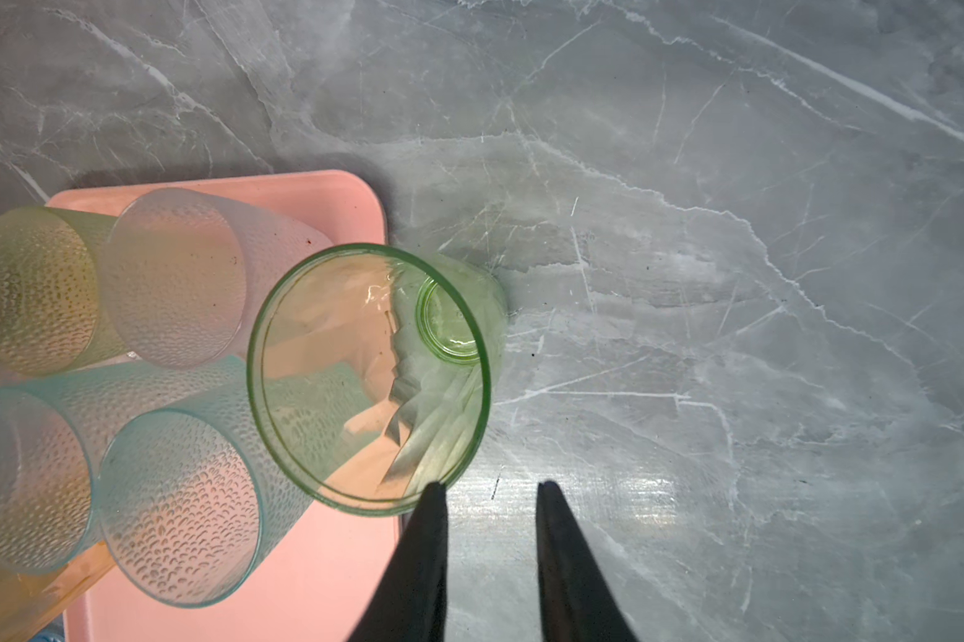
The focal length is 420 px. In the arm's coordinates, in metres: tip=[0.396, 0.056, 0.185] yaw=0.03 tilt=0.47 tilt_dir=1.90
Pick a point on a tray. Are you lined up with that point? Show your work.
Tray: at (336, 582)
Spot straight below the gripper: (542, 348)
Gap right in the picture ≈ -0.143 m
Gap up in the picture ≈ -0.158 m
Picture right, in the arm's axes = (cos(yaw), sin(yaw)) = (cos(0.03), sin(0.03)) = (1.000, 0.030)
Picture up, in the arm's axes = (-sin(yaw), cos(yaw)) = (-0.030, 1.000)
Move = gap right * picture right + gap up * picture up = -0.143 * (1.000, 0.030) + (-0.158) * (-0.030, 1.000) = (-0.138, -0.162) m
Goal = tip + move = (0.396, 0.056) + (-0.138, -0.162) = (0.258, -0.106) m
Length of the move = sqrt((-0.138)^2 + (-0.162)^2) = 0.213 m
Lined up (within 0.02 m)? 0.213 >= 0.02, so no
